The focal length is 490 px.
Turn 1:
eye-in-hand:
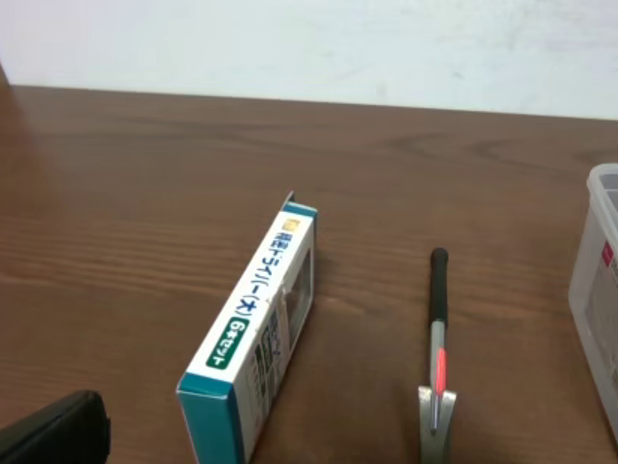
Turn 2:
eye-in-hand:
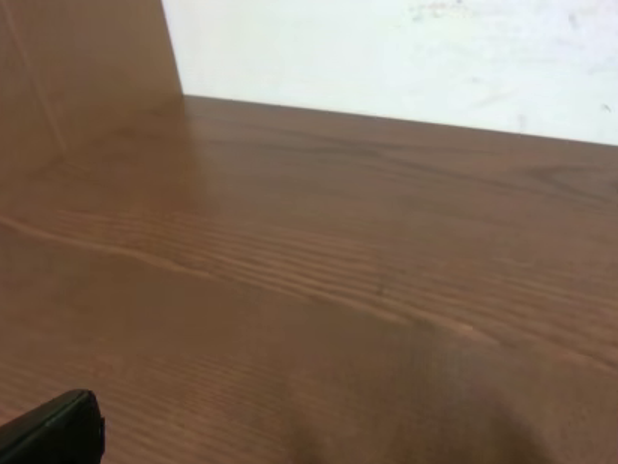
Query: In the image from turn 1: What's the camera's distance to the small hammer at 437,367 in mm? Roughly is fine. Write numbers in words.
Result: two hundred fifty-four millimetres
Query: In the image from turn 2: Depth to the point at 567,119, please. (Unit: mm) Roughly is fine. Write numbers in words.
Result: five hundred thirty-one millimetres
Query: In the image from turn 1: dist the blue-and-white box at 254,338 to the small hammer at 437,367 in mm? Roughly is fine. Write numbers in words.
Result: one hundred one millimetres
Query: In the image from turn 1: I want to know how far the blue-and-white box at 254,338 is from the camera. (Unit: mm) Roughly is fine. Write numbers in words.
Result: two hundred twenty-one millimetres
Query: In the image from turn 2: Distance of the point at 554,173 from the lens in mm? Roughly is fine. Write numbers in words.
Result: four hundred eighty-six millimetres
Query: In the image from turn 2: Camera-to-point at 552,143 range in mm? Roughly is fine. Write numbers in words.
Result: five hundred forty-two millimetres
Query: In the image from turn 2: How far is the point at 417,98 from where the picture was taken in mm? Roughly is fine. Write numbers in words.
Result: six hundred five millimetres
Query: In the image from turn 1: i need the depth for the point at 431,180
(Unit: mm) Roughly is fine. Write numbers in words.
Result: four hundred fifty-five millimetres
